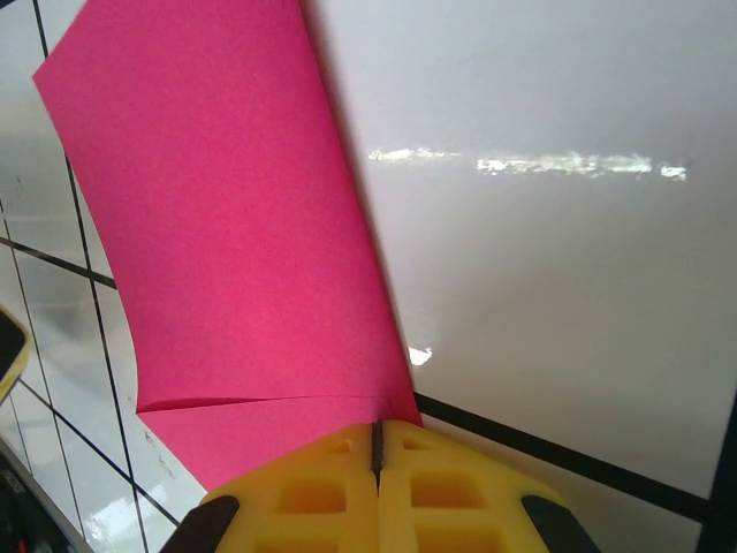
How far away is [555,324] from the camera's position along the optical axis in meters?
0.068

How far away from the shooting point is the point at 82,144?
0.459 ft

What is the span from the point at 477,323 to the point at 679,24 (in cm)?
4.7

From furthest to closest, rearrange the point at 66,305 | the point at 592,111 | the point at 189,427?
the point at 66,305 → the point at 189,427 → the point at 592,111

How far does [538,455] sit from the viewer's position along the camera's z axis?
0.075m

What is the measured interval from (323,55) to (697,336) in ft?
0.243

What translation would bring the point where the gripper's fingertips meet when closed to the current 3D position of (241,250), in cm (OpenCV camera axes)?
(-3.1, -4.1, 1.2)

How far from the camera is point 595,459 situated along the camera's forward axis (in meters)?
0.069

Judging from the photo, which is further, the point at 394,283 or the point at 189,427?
the point at 189,427

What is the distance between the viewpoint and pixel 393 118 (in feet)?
0.252

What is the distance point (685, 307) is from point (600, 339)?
11 mm

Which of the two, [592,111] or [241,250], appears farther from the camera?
[241,250]

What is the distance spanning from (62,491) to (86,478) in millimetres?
73

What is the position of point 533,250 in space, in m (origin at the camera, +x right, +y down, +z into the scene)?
(0.025, -0.005, 0.068)

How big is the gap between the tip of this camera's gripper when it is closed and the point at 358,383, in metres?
0.014

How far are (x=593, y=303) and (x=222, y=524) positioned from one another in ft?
0.191

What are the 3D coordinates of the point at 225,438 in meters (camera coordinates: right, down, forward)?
(-0.041, 0.045, 0.130)

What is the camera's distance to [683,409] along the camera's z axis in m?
0.060

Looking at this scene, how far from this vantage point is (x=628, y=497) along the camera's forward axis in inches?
2.67

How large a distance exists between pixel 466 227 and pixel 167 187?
3.21 inches

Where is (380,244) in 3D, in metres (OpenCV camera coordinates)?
(0.002, -0.007, 0.085)

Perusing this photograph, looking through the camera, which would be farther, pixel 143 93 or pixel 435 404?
pixel 143 93

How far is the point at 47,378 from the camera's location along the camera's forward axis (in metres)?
0.257

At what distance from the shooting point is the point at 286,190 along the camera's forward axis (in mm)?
92

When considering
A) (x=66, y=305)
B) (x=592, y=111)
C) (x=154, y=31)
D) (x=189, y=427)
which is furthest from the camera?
(x=66, y=305)

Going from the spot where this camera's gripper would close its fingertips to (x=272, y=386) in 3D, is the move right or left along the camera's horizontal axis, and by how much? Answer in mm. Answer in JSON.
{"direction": "left", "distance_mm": 25}

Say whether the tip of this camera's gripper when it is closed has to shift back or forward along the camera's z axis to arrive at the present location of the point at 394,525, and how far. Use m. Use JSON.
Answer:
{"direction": "back", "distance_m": 0.036}
